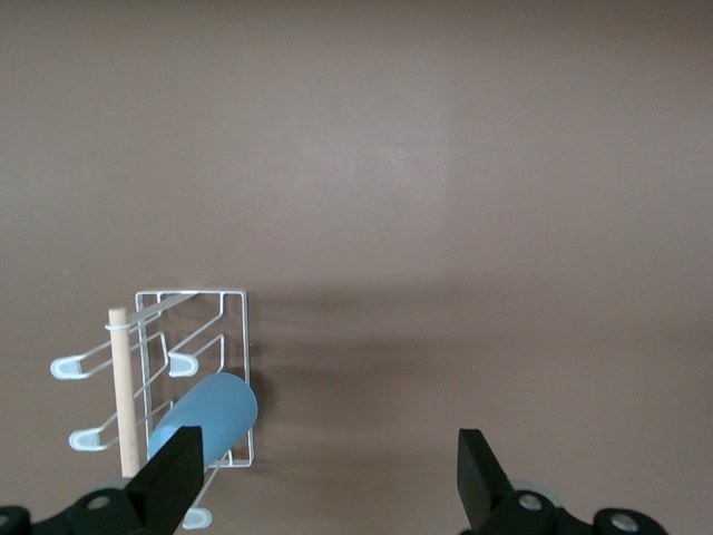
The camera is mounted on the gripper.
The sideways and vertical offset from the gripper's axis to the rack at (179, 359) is 151 mm to the left and 35 mm down.
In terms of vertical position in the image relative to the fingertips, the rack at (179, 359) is further up.
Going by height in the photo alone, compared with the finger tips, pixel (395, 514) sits lower.
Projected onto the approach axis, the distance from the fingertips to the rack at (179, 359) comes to 217 mm.
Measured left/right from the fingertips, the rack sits 151 mm to the left.
